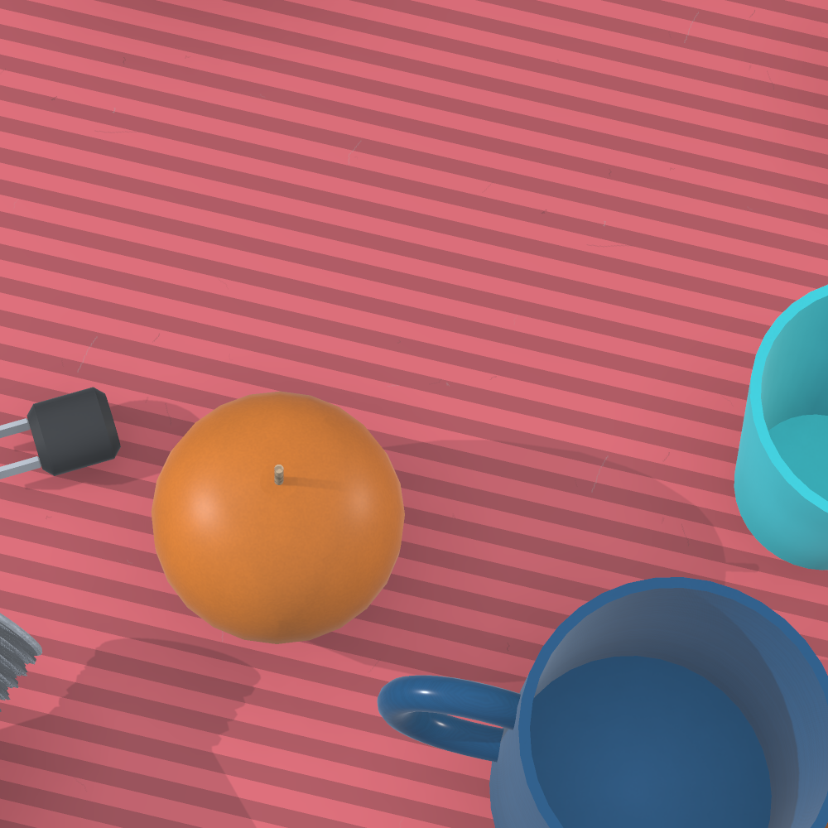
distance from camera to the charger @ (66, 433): 63.7 cm
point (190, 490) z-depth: 59.0 cm
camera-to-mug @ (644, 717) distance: 63.3 cm
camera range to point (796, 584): 65.4 cm
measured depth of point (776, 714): 60.7 cm
